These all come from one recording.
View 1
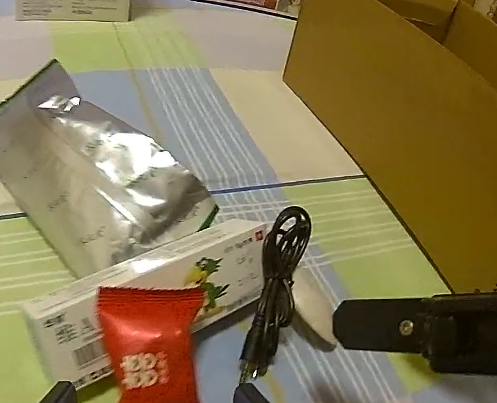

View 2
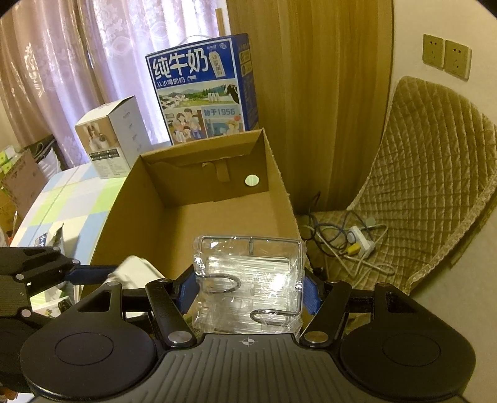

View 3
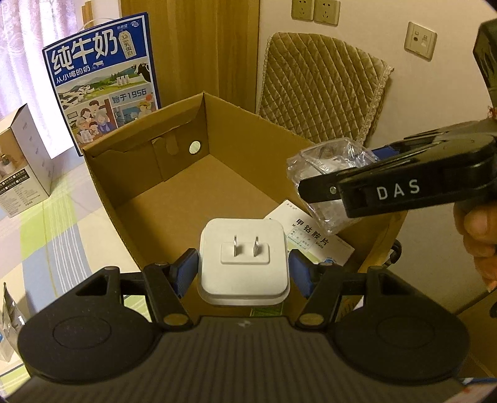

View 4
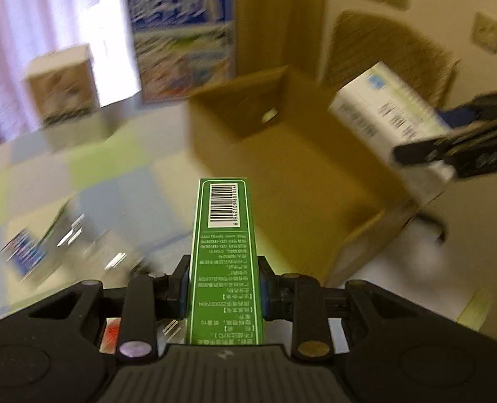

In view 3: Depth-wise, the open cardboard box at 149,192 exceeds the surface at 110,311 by 313 mm.
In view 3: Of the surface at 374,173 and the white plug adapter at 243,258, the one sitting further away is the white plug adapter at 243,258.
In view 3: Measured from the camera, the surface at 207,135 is 408 mm away.
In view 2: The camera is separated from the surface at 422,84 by 398 mm.
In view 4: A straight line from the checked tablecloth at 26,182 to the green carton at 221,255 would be 538 mm long.
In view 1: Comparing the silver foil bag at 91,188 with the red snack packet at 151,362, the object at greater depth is the silver foil bag.
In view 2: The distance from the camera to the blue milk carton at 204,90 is 449 mm.
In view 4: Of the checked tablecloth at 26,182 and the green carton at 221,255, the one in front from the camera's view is the green carton.
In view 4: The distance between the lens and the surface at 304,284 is 99 mm.
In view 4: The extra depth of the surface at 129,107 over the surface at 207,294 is 538 mm.
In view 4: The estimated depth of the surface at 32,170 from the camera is 495 mm.
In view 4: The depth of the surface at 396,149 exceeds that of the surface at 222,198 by 64 mm.
